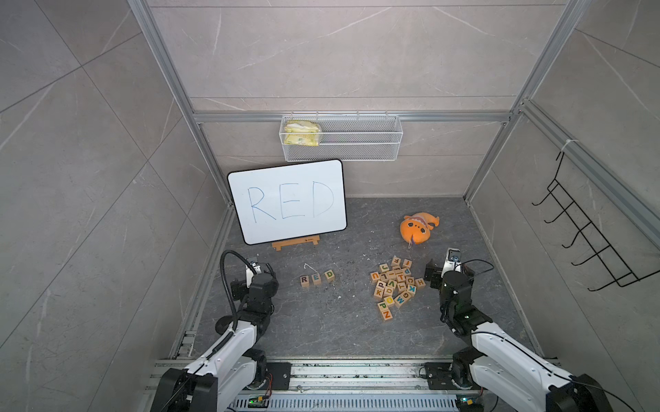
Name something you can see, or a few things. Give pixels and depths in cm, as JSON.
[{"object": "white wire mesh basket", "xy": [380, 141], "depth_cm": 90.1}, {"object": "wooden block letter K", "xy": [378, 294], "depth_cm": 89.0}, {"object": "whiteboard with RED text", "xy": [272, 204], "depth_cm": 94.6}, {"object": "orange plush toy", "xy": [416, 229], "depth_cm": 100.9}]
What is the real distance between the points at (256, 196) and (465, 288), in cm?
73.1
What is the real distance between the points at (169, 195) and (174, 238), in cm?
14.9
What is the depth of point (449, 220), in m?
1.15
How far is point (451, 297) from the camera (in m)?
0.65
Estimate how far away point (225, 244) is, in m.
1.07
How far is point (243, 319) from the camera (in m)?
0.62
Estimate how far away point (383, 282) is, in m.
0.92
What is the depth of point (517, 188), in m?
0.95
